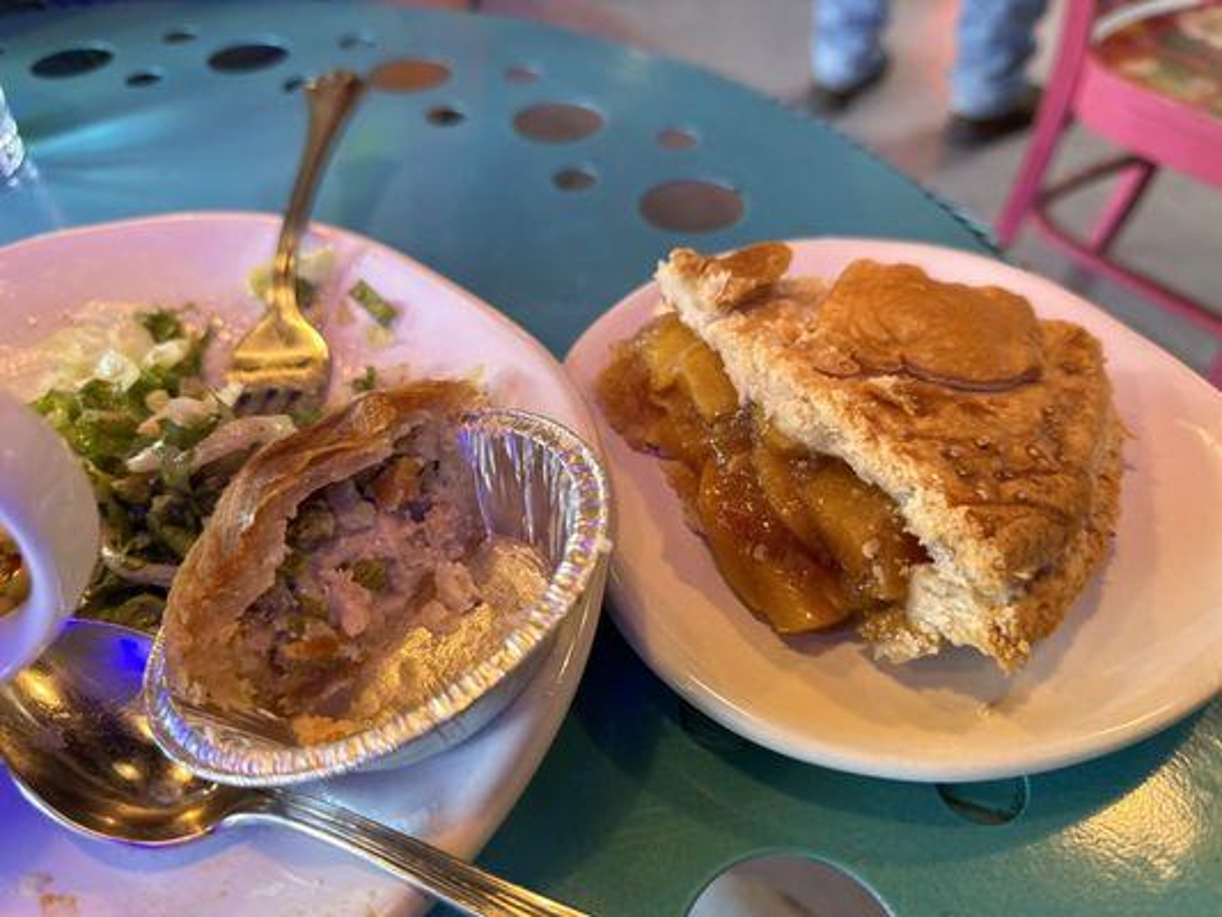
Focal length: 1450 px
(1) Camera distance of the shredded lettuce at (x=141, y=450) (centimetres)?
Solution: 40.6 centimetres
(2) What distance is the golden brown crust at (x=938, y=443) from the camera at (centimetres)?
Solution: 36.4 centimetres
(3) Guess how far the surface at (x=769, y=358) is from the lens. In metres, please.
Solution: 0.386 metres
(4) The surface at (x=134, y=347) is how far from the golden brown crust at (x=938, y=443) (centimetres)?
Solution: 24.1 centimetres
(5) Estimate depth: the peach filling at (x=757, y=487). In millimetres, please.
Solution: 390 millimetres
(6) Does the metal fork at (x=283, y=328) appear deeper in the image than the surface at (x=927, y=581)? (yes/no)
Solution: yes
